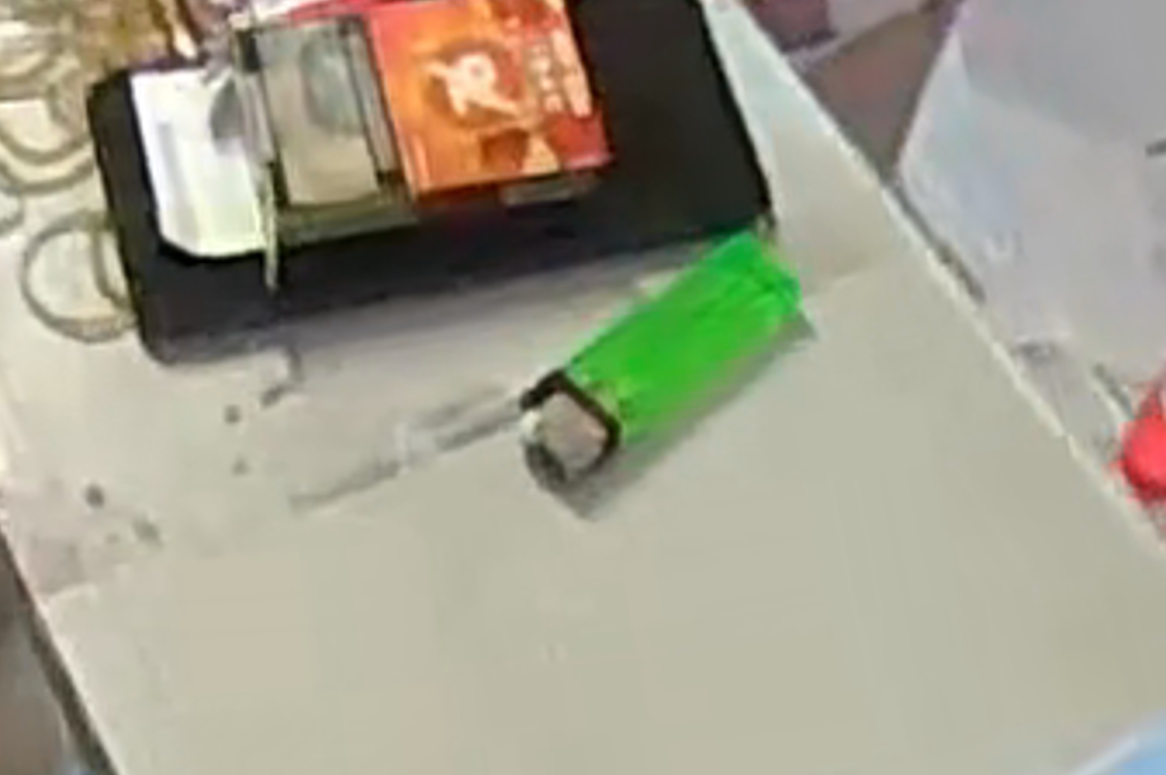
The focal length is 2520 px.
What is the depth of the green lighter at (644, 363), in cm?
60.4
